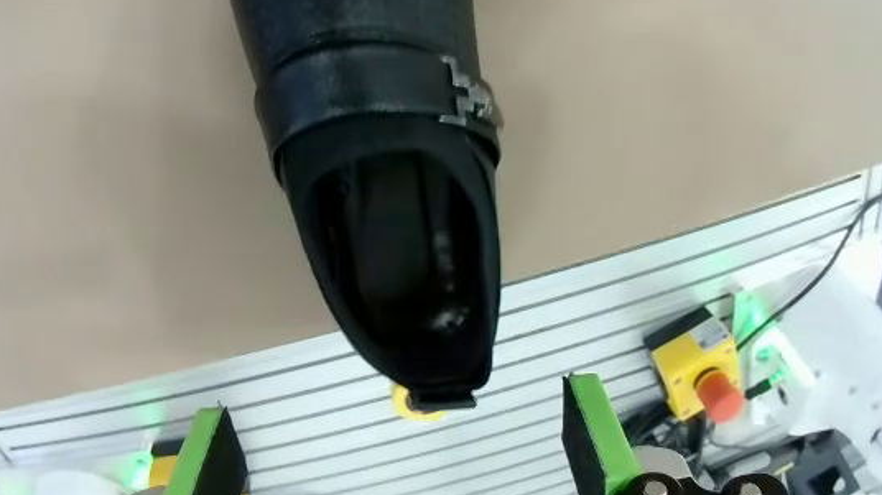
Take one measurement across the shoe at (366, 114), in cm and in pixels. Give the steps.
Actual size ≈ 7.4 cm
Edges: (263, 136), (489, 88)
Size in pixels = √((489 − 263)² + (136 − 88)²) = 231 px
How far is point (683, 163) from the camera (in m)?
0.29
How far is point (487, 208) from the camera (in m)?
0.19
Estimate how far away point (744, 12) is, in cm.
25.2
